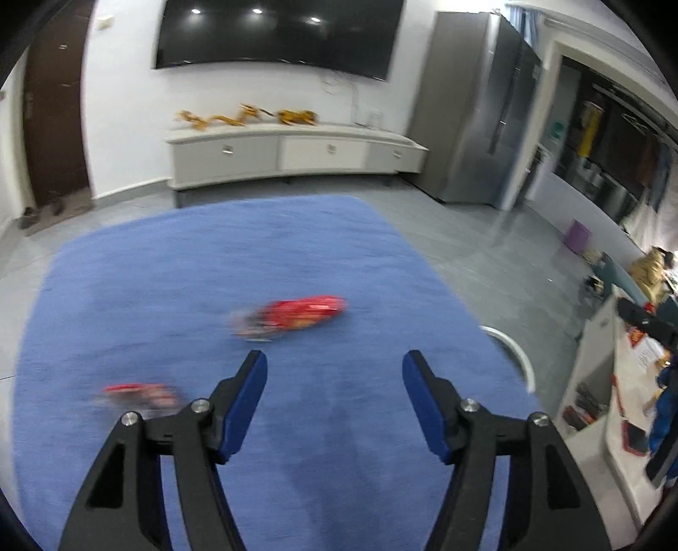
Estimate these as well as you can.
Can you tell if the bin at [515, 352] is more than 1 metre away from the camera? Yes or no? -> no
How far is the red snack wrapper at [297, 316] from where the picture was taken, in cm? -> 23.8 centimetres
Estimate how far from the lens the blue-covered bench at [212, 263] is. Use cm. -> 29.1 centimetres
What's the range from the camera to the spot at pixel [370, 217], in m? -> 0.436 metres
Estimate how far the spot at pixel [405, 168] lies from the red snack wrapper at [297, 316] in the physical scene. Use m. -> 1.983 metres
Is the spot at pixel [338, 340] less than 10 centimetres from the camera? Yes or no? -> no
